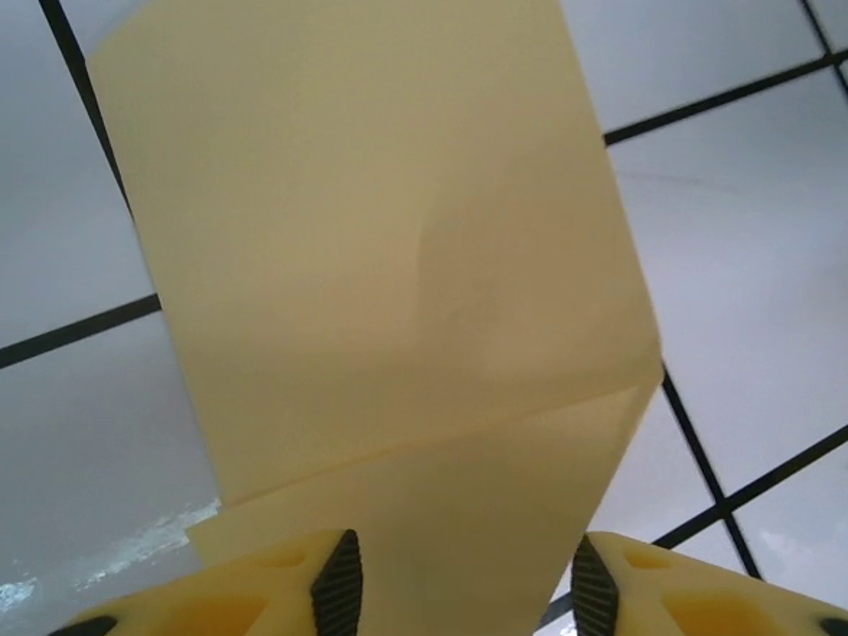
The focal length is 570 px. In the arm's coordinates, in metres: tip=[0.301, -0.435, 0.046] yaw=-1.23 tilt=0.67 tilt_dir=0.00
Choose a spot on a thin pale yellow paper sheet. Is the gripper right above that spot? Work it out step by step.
Thin pale yellow paper sheet: pixel (369, 183)
Spot straight below the gripper: (427, 528)
Error right in the picture: about -0.014 m
Error up in the picture: about 0.079 m
Picture right, in the arm's axes = (cos(yaw), sin(yaw)) = (cos(-1.23), sin(-1.23)) = (0.334, -0.942)
Picture up, in the arm's axes = (-sin(yaw), cos(yaw)) = (0.942, 0.334)
Move = error right * picture right + error up * picture up = -0.014 * (0.334, -0.942) + 0.079 * (0.942, 0.334) = (0.070, 0.040) m
New position = tip + move = (0.301, -0.435) + (0.070, 0.040) = (0.371, -0.395) m
Distance to move = sqrt(0.070^2 + 0.040^2) = 0.081 m
Lined up (within 0.02 m)? 0.081 >= 0.02, so no
